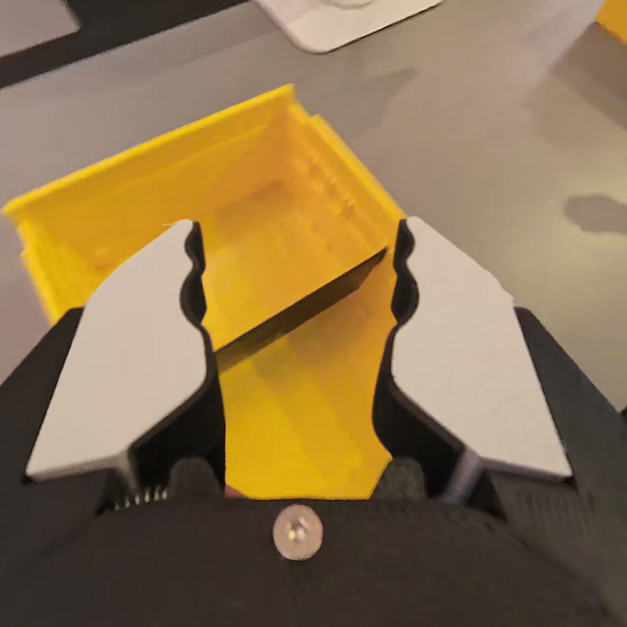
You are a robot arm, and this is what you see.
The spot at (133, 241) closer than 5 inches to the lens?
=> no
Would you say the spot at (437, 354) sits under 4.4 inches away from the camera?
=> yes
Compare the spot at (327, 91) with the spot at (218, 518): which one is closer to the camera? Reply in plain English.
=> The spot at (218, 518), I think.
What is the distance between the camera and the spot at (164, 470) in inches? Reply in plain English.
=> Roughly 2.8 inches from the viewpoint.
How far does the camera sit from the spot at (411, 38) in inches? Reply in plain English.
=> Roughly 17.7 inches.
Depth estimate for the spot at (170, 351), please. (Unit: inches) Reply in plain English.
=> 3.1 inches from the camera.
